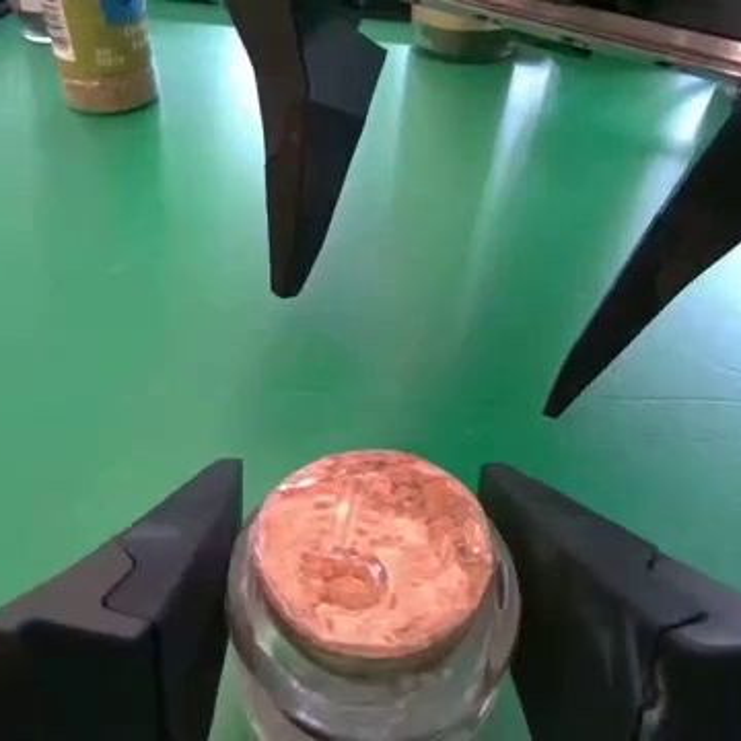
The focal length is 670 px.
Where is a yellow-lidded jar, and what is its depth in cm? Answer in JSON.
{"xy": [124, 81], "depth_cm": 29.8}
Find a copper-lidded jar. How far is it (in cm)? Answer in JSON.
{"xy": [371, 575], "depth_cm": 7.8}
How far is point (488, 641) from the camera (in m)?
0.079
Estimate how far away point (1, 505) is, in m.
0.156
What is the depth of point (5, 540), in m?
0.149
